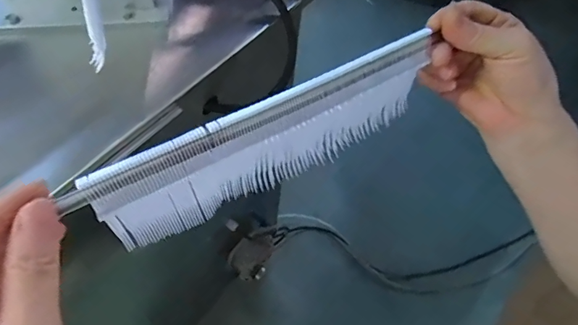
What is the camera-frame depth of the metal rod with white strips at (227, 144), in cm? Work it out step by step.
Edges: (59, 214), (427, 54)
Real size parallel to the image plane ≈ 24.6 cm
Apparent size = sqrt((427 - 59)^2 + (214 - 54)^2) = 401 px
Focal length ≈ 430 px
Distance from the camera = focal length * real size / apparent size = 430 * 24.6 / 401 = 26.4 cm
